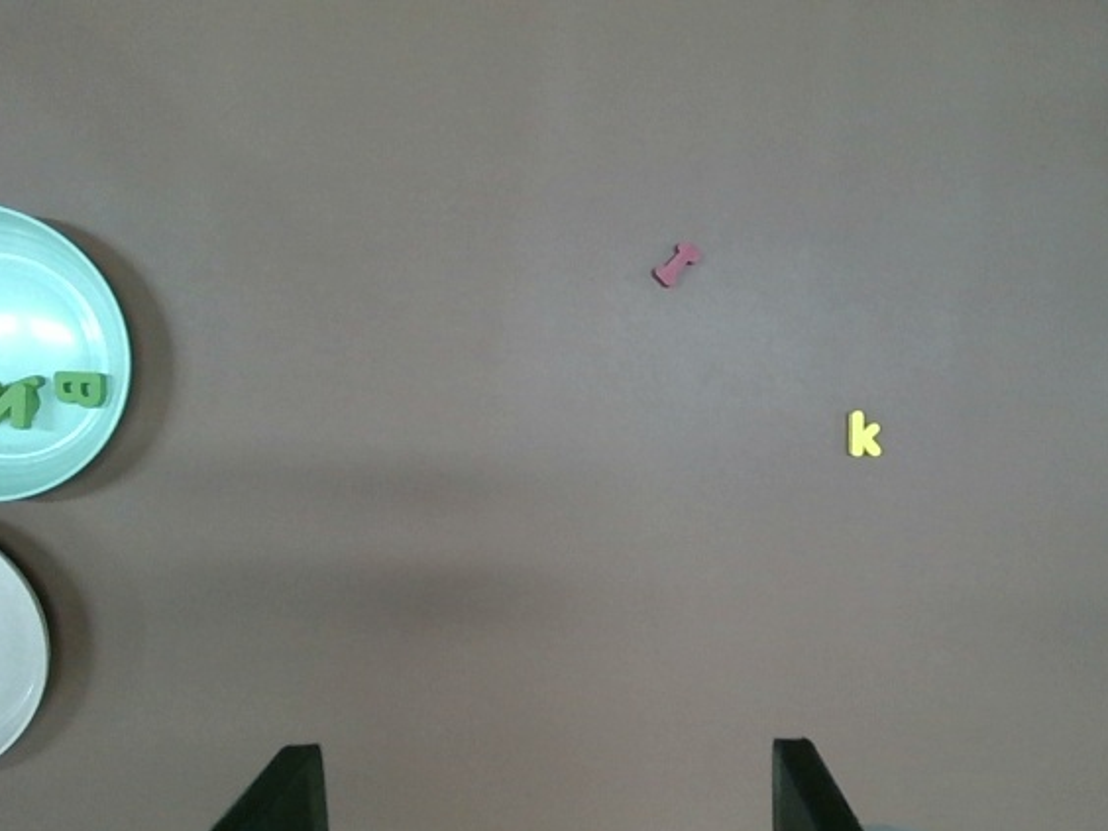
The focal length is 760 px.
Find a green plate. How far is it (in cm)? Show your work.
Pixel: (50, 342)
Edge pixels: (50, 228), (50, 488)
Size in the image = 488 - 228 = 260 px
Actual size ≈ 17.4 cm
Distance from the camera = focal length · actual size / size in the image = 760 · 17.4 / 260 = 50.9 cm
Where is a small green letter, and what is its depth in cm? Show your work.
Pixel: (75, 387)
Edge pixels: (55, 386), (106, 391)
Size in the image = √((106 - 55)² + (391 - 386)²) = 51 px
Actual size ≈ 3.5 cm
Distance from the camera = focal length · actual size / size in the image = 760 · 3.5 / 51 = 52.2 cm
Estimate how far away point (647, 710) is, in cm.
57.7
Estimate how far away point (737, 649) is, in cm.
57.5
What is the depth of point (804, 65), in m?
0.534
